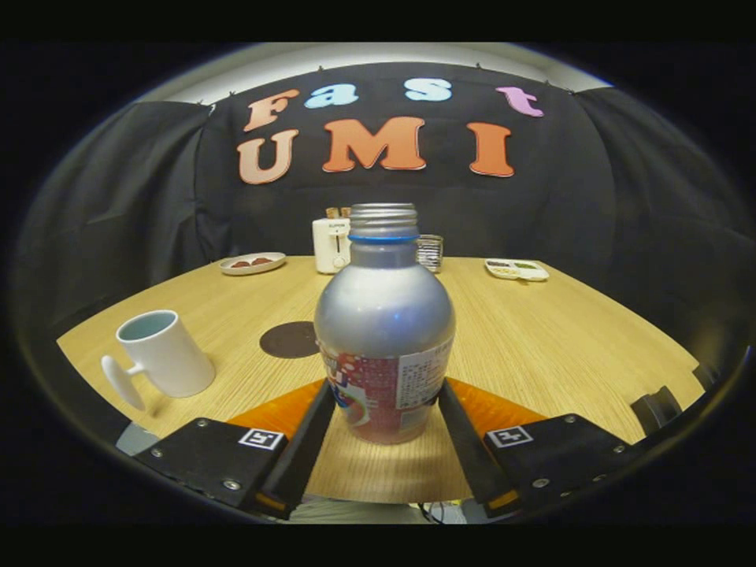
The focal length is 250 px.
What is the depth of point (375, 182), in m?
0.771
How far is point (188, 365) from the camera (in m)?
0.173
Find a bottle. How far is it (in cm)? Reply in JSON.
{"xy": [383, 308], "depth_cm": 9.8}
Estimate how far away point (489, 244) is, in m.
0.781
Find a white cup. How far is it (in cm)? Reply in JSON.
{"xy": [170, 359], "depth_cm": 15.3}
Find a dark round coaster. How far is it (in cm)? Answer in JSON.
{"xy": [289, 339], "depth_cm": 31.1}
